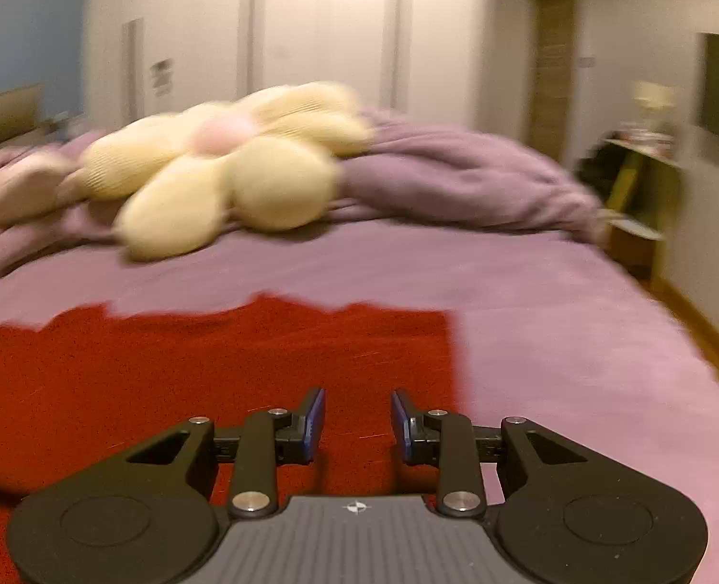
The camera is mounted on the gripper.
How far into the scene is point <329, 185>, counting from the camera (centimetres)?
~48.7 cm
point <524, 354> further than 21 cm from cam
Yes
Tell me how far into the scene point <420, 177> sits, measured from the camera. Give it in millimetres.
~528 mm
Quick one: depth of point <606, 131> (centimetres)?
~199.8 cm
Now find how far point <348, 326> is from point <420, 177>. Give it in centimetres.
~34.1 cm
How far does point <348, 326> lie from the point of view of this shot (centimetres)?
~27.4 cm
